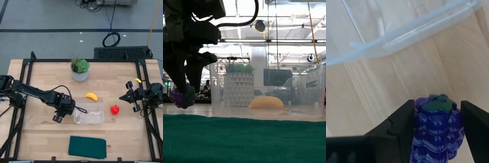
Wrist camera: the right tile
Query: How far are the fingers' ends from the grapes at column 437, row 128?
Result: 0.02 metres
